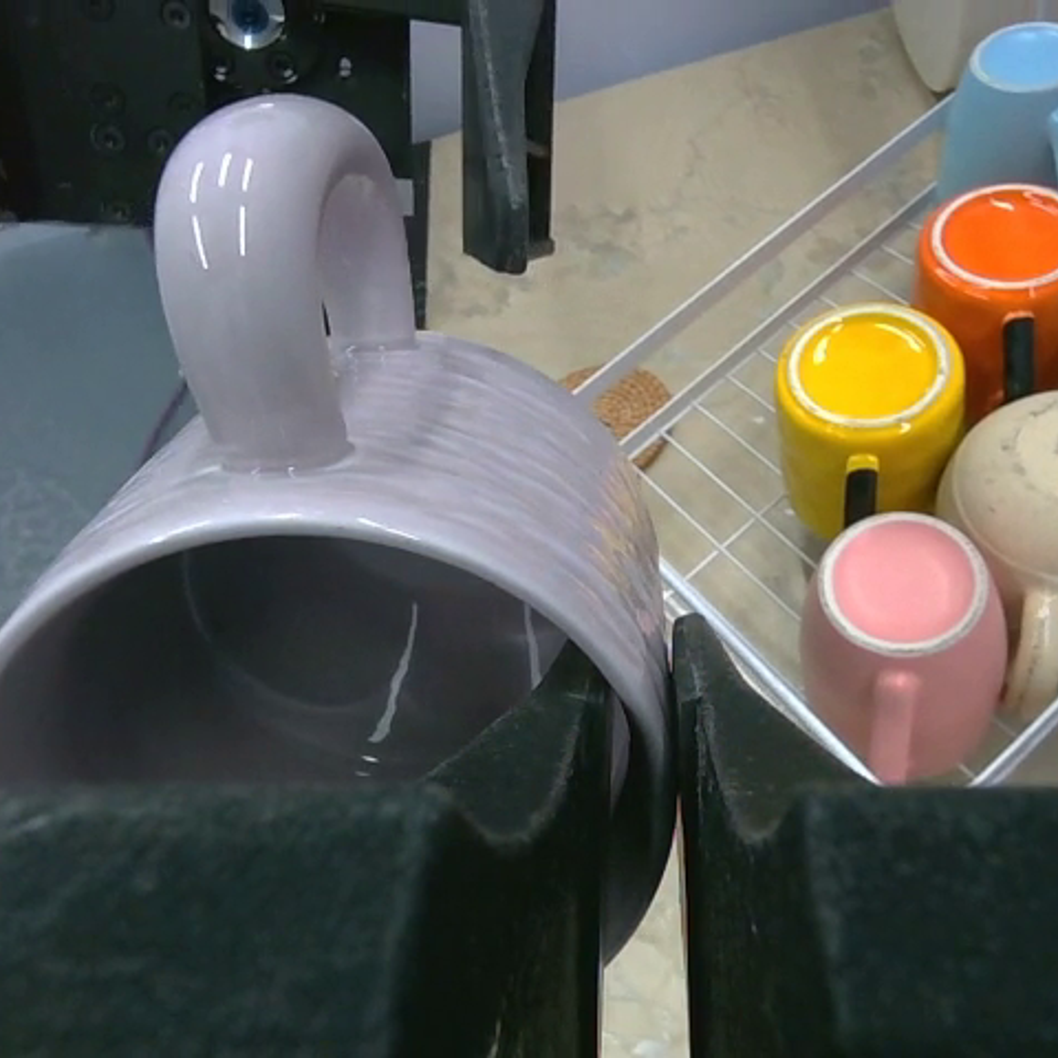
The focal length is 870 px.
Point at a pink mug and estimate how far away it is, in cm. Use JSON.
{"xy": [904, 640], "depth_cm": 29.3}
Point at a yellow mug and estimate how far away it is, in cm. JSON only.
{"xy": [869, 380], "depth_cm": 37.7}
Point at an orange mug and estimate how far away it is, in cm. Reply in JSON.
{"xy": [1012, 254], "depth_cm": 39.4}
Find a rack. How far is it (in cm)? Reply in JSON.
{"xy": [737, 556], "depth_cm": 49.6}
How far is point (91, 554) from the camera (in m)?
0.095
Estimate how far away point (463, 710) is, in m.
0.171
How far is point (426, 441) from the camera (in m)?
0.114
